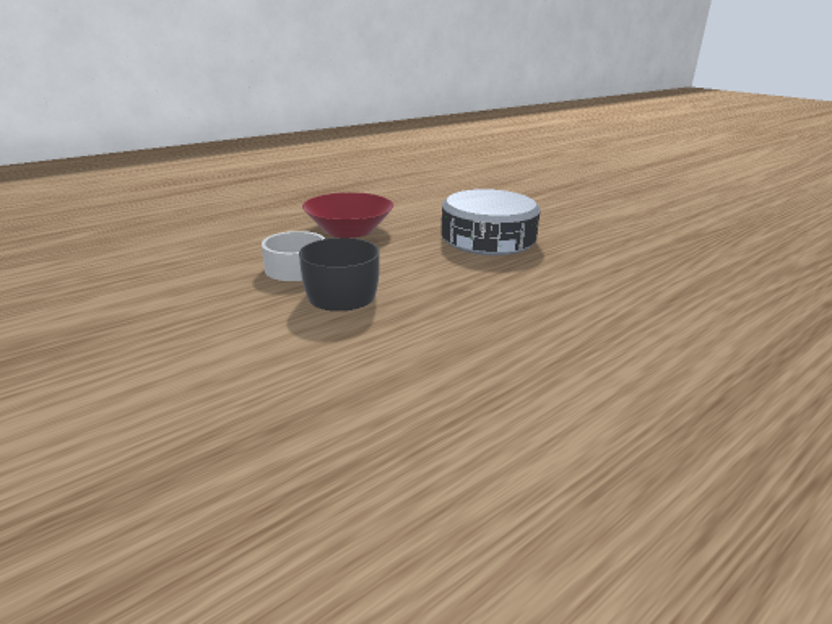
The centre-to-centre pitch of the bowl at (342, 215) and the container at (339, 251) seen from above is 5.5 inches.
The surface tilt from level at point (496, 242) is 90 degrees.
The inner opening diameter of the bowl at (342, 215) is 3.1 inches.
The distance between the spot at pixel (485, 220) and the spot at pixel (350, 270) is 5.6 inches.
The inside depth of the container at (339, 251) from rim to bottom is 1.1 inches.
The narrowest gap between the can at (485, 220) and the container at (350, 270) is 3.8 inches.
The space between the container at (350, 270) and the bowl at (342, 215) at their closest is 2.8 inches.
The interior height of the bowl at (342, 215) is 0.8 inches.
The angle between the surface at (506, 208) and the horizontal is 1 degree.
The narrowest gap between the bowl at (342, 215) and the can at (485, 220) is 1.7 inches.
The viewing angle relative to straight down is 62 degrees.
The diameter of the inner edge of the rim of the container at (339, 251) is 2.1 inches.
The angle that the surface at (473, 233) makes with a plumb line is 0 degrees.
